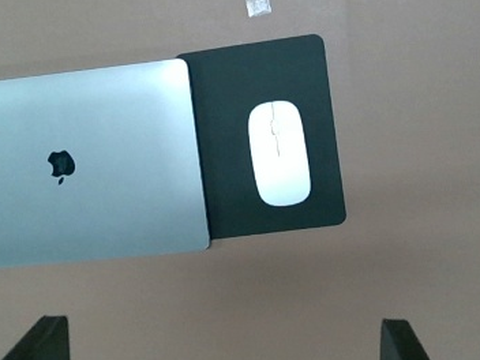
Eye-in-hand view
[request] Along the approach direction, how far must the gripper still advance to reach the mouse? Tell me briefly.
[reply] Around 408 mm to go.
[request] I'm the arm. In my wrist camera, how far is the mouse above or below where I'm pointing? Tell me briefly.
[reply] Approximately 15 mm up.
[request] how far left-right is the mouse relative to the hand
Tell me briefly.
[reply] It's 29 mm to the right.
